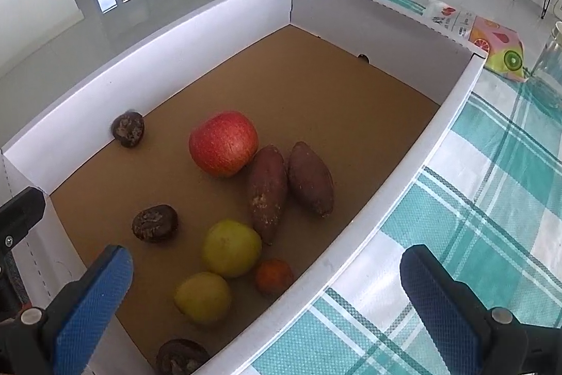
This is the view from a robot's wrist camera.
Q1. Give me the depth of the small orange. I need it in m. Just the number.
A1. 0.246

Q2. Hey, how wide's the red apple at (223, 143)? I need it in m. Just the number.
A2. 0.065

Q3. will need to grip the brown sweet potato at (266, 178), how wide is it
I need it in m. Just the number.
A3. 0.034

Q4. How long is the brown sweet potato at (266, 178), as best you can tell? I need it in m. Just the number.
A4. 0.092

